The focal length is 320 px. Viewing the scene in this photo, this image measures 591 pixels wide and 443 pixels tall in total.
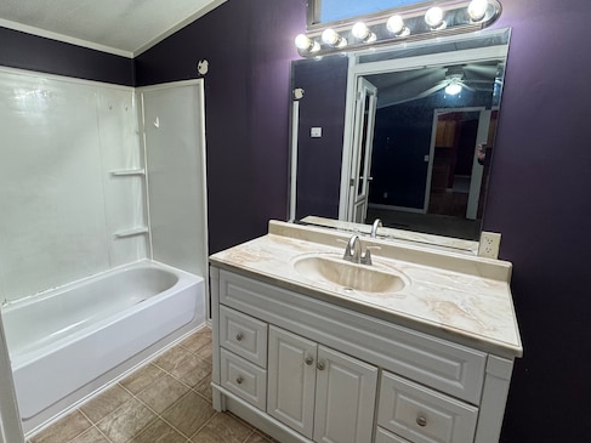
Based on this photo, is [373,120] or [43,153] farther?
[43,153]

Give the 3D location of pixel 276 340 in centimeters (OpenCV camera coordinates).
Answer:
(-9, 51, 142)

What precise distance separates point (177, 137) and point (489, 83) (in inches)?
76.7

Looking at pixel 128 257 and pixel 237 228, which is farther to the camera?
pixel 128 257

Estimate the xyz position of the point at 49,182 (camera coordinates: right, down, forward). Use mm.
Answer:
(-1721, -272, 2082)

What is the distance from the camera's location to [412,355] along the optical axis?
113 centimetres

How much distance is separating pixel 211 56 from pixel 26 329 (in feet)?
7.19

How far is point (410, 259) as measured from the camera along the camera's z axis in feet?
5.25

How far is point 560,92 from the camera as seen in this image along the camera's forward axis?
4.05 ft

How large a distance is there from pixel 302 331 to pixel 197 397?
0.93 meters

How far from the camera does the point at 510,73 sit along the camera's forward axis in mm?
1309

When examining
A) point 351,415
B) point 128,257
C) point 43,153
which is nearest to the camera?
point 351,415

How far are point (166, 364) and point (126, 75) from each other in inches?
85.9

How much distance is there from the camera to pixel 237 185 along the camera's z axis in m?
2.15

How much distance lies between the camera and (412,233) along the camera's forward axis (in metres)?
1.65

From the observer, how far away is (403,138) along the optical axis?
1578mm

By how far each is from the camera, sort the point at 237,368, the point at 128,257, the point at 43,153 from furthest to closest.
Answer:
the point at 128,257 → the point at 43,153 → the point at 237,368

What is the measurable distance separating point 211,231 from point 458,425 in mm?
1797

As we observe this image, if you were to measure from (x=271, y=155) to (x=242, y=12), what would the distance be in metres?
0.88

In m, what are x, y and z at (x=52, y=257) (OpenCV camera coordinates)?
(-1.76, 0.26, 2.19)

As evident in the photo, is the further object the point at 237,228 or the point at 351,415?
the point at 237,228

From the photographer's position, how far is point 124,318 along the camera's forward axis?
6.19 ft

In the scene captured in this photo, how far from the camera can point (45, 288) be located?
2.19 meters
